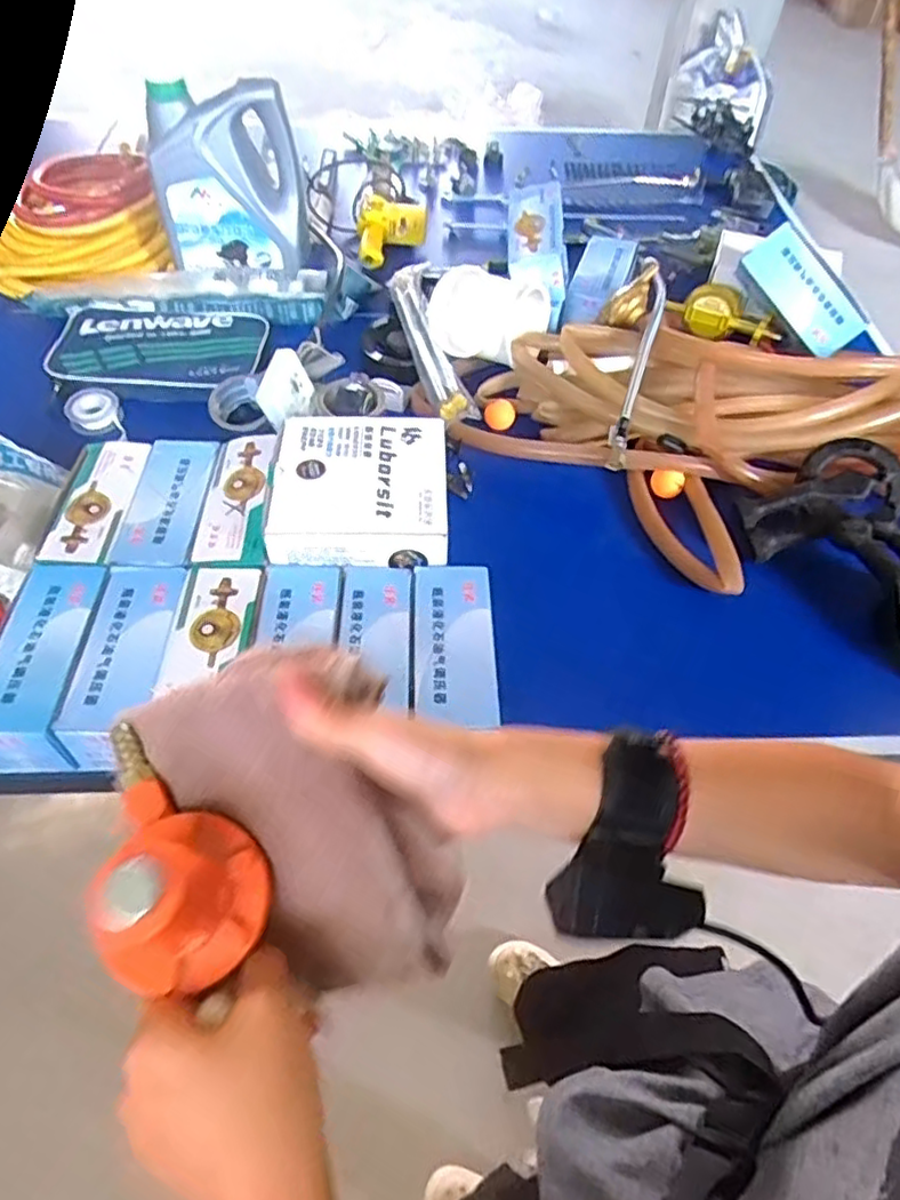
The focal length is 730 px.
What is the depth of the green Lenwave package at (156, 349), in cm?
101.0
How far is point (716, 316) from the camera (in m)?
1.082
